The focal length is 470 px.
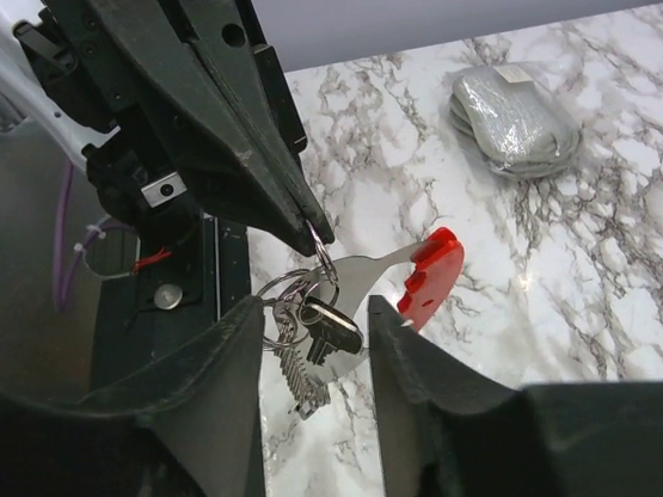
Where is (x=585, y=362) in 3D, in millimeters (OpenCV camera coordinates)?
(225, 101, 411)

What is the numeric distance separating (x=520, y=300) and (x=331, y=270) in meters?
0.35

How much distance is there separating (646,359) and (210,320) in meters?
0.40

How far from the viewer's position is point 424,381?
3.15 inches

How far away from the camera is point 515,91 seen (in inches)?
20.08

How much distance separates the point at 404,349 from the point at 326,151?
0.51 metres

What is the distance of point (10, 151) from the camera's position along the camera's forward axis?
645 millimetres

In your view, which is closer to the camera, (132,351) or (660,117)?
(132,351)

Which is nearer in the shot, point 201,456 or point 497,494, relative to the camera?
point 497,494

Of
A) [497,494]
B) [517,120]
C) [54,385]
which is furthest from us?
[517,120]

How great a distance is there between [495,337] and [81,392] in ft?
1.29

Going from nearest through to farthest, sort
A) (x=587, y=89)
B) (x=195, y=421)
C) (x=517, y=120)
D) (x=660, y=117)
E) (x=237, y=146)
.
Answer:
(x=195, y=421) → (x=237, y=146) → (x=517, y=120) → (x=660, y=117) → (x=587, y=89)

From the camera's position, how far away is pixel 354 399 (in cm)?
41.6

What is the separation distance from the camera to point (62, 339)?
0.48 metres

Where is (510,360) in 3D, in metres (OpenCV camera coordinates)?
(0.161, 0.100, 0.420)

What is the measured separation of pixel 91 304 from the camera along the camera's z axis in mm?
497

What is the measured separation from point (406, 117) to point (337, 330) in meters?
0.49

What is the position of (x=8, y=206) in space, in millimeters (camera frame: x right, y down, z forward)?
(-409, -54, 589)

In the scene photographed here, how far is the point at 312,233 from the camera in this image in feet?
0.51

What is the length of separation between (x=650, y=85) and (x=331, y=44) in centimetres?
42.8

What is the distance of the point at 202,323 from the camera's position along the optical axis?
471mm

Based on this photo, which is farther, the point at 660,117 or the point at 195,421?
the point at 660,117

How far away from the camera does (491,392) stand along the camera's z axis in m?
0.07
